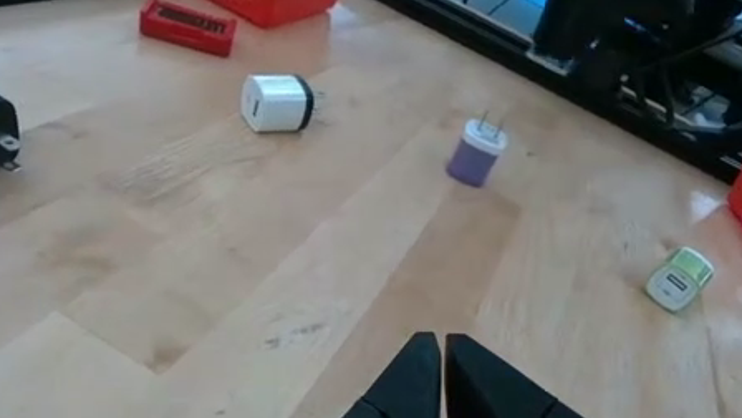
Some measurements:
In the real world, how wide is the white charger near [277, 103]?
Roughly 4.4 centimeters.
